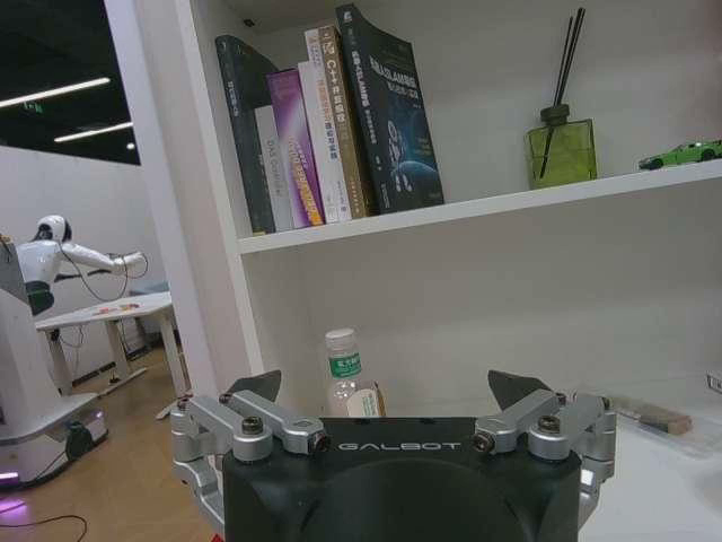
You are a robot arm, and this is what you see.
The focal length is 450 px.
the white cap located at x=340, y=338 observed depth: 21.1 in
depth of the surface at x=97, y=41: 200.7 in
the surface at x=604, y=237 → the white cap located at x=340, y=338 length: 18.6 in
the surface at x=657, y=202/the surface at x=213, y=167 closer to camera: the surface at x=213, y=167
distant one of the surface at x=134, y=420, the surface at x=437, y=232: the surface at x=134, y=420
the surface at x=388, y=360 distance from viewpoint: 31.4 in
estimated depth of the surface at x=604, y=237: 28.1 in
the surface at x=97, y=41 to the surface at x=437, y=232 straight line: 238.0 in
